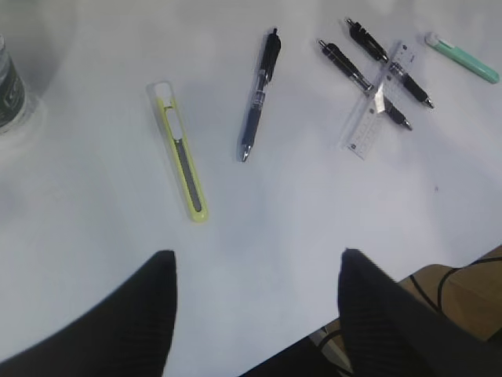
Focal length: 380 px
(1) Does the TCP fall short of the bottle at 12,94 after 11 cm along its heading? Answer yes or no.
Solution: yes
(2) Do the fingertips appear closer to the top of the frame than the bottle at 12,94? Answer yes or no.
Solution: no
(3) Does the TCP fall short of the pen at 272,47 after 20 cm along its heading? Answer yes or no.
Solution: yes
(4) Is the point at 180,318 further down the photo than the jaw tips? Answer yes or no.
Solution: yes
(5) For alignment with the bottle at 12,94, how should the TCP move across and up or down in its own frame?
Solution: 16.2 cm left, then 3.0 cm up
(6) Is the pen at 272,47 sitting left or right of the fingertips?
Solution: right
